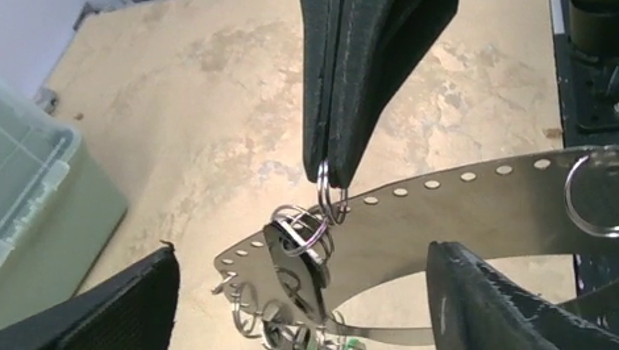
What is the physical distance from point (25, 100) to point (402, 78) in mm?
439

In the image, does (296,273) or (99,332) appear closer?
(99,332)

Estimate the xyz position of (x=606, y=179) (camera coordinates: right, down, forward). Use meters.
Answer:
(0.083, 0.001, 0.152)

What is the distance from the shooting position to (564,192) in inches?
6.12

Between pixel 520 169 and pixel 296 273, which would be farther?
pixel 296 273

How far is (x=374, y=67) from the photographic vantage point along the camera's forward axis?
0.148 meters

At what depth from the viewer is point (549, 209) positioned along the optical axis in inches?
6.25

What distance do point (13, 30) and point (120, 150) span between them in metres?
0.326

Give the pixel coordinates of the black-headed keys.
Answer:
(307,345)

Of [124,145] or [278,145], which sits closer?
[278,145]

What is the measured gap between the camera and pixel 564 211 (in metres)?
0.158

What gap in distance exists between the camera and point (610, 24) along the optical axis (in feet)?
1.438

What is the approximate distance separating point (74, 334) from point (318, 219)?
3.36 inches

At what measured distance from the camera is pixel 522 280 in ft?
1.363

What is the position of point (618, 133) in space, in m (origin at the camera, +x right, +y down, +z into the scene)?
(0.254, -0.034, 0.449)

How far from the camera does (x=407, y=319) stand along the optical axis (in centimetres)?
43.1

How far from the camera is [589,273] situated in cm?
39.9

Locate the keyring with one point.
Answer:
(613, 192)

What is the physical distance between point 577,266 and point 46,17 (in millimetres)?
857
